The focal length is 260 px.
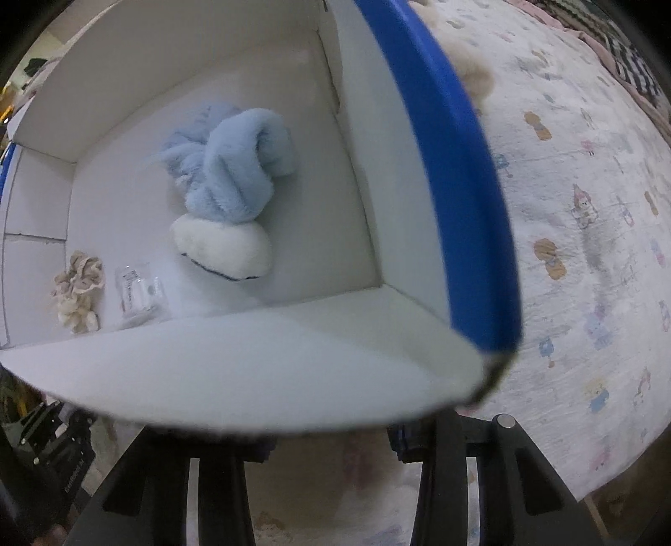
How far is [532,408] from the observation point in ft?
0.350

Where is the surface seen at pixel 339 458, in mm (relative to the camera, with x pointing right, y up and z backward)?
(3, -92, -121)

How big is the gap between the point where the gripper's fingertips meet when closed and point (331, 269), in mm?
49

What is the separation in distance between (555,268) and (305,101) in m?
0.191

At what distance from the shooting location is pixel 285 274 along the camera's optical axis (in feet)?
0.458

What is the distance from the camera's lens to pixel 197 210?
111mm

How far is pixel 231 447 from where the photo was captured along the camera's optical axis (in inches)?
2.22

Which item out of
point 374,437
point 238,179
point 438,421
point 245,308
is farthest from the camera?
point 245,308

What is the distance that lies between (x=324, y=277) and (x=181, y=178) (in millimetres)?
98

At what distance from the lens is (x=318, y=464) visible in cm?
12.2

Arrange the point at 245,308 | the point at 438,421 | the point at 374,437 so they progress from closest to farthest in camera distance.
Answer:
the point at 438,421
the point at 374,437
the point at 245,308

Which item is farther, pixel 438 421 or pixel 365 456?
pixel 365 456

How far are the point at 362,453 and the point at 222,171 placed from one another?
0.155 metres

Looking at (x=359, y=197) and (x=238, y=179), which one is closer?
(x=238, y=179)

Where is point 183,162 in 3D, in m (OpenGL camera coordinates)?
(-0.080, 0.069, -0.108)

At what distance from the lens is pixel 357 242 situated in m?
0.136

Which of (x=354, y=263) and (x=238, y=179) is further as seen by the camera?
(x=354, y=263)

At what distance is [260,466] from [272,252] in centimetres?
12.9

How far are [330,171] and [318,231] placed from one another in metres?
0.036

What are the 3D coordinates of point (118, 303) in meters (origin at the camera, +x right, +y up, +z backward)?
(-0.175, -0.009, -0.155)

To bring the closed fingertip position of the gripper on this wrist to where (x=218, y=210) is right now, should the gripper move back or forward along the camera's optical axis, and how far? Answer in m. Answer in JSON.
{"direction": "back", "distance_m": 0.023}

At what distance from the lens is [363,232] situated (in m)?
0.136

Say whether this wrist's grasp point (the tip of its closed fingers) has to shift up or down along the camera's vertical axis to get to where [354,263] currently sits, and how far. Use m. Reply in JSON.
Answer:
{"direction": "up", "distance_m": 0.051}

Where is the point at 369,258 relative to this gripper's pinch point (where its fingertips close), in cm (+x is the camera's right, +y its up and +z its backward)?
(1.8, 5.4, -0.7)

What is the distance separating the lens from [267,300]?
14.1 cm

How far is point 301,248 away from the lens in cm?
13.8

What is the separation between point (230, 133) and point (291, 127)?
0.200ft
